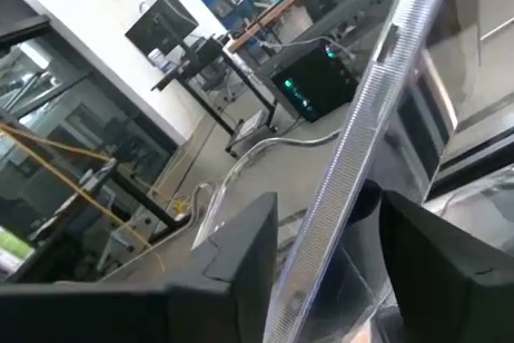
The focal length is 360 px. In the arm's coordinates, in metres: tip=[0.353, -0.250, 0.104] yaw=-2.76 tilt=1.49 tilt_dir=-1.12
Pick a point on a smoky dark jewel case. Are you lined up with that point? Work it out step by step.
Smoky dark jewel case: at (361, 154)
Going straight down, the gripper lands at: (361, 237)
Error right in the image ≈ 0.019 m
Error up in the image ≈ -0.006 m, ignoring height (the point only appears above the landing spot because of the viewpoint)
Image right, in the arm's axes = (cos(yaw), sin(yaw)) = (cos(-2.76), sin(-2.76)) = (-0.928, -0.372)
Image up, in the arm's axes = (-sin(yaw), cos(yaw)) = (0.372, -0.928)
Move = error right × image right + error up × image up = 0.019 × (-0.928, -0.372) + (-0.006) × (0.372, -0.928) = (-0.020, -0.001) m
Goal = tip + move = (0.353, -0.250) + (-0.020, -0.001) = (0.333, -0.251) m
Length of the move = √((-0.020)² + (-0.001)²) = 0.02002 m
Lined up (within 0.02 m)? 0.02002 ≥ 0.02, so no
